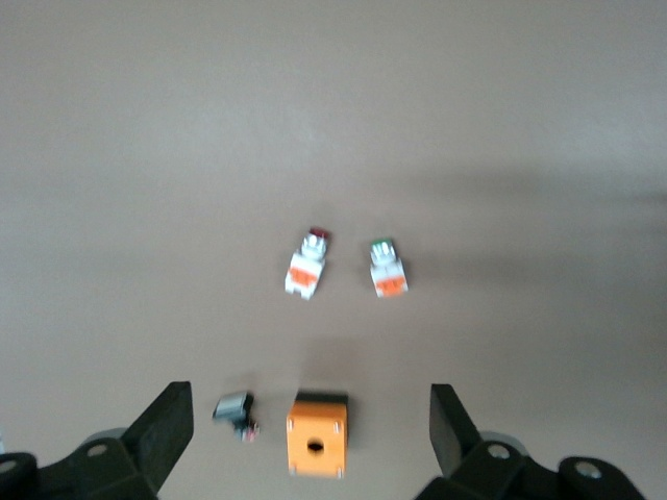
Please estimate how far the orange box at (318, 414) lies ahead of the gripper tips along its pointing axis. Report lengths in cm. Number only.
32.4

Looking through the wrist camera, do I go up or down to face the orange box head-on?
down

